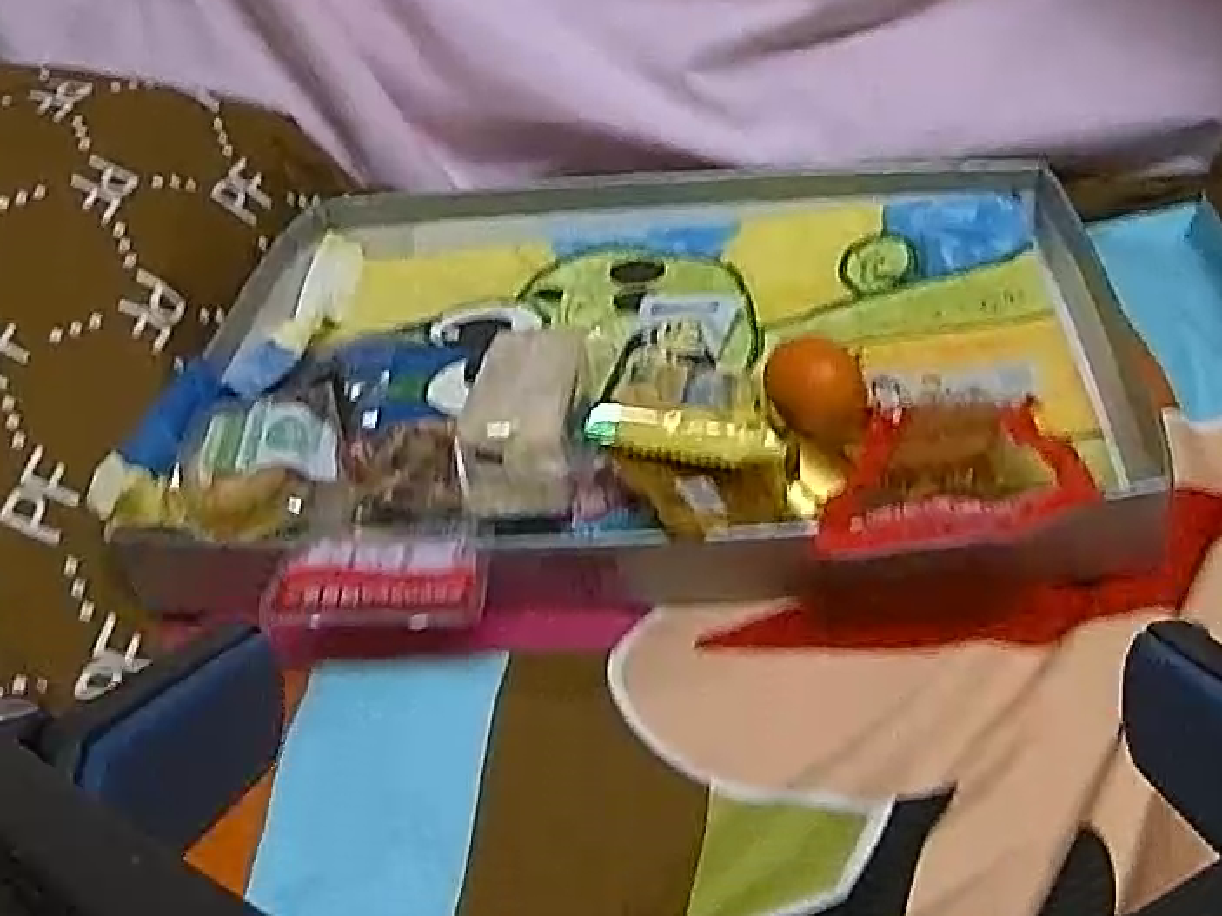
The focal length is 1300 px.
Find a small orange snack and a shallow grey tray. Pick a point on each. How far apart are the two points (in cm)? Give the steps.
Small orange snack: pixel (819, 388), depth ≈ 43.4 cm
Shallow grey tray: pixel (558, 562), depth ≈ 39.4 cm
Difference in the image plane ≈ 9.8 cm
Depth difference = 43.4 − 39.4 = 4.0 cm
Straight-line distance = √(difference in the image plane² + depth difference²) = √(9.8² + 4.0²) = 10.6 cm
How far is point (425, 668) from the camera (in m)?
0.38
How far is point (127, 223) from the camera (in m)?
0.53
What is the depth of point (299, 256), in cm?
59.3
